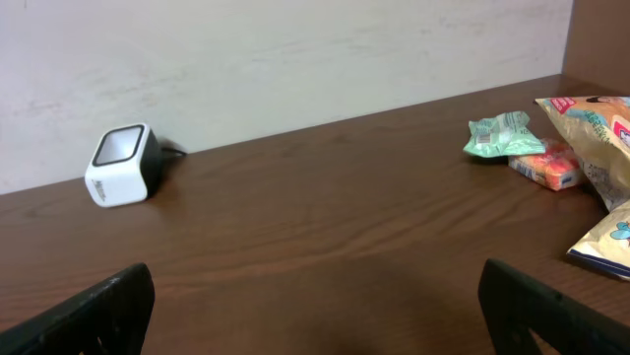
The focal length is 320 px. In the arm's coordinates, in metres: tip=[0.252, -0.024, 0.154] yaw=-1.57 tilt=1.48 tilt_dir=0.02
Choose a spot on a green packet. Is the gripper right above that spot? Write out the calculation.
Green packet: pixel (504, 134)
Going straight down, the gripper lands: below the picture
Offset right in the picture ≈ 0.221 m
Offset up in the picture ≈ 0.313 m
Picture right, in the arm's axes = (cos(yaw), sin(yaw)) = (cos(-1.57), sin(-1.57)) = (0.001, -1.000)
Picture up, in the arm's axes = (-sin(yaw), cos(yaw)) = (1.000, 0.001)
Move = offset right · picture right + offset up · picture up = 0.221 · (0.001, -1.000) + 0.313 · (1.000, 0.001) = (0.313, -0.221) m
New position = tip + move = (0.252, -0.024) + (0.313, -0.221) = (0.565, -0.245) m
Distance to move = √(0.313² + (-0.221)²) = 0.383 m
Lined up (within 0.02 m)? 0.383 ≥ 0.02, so no
